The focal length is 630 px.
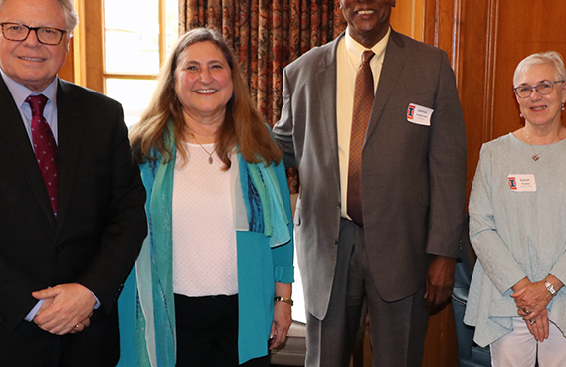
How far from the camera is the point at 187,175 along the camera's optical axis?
1.88m

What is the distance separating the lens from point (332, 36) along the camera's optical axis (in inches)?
150

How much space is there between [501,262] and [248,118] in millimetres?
969

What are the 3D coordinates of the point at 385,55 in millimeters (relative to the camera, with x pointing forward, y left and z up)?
(2221, -367, 460)

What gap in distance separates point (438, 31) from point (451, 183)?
0.91 m

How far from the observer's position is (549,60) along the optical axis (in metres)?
2.05

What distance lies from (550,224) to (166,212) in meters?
1.24

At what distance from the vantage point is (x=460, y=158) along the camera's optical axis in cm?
218

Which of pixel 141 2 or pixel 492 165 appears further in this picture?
pixel 141 2

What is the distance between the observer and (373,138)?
7.07 feet

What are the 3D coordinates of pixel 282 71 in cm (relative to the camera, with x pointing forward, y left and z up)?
(386, 0, 69)

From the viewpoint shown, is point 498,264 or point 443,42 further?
point 443,42

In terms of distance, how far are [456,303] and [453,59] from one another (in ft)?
3.59

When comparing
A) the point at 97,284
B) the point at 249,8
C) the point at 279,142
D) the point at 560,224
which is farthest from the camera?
the point at 249,8

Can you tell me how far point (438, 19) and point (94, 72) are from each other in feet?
7.66

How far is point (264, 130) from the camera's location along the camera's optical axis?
2.01m

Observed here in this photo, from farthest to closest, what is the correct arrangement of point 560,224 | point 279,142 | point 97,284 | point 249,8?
point 249,8, point 279,142, point 560,224, point 97,284

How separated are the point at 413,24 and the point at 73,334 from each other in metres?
1.96

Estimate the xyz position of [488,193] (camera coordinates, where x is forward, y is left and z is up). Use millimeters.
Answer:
(2140, -719, -35)

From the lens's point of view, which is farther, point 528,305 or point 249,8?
point 249,8

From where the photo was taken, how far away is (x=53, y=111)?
70.4 inches

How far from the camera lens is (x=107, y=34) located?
413 centimetres

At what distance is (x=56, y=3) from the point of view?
1.74m
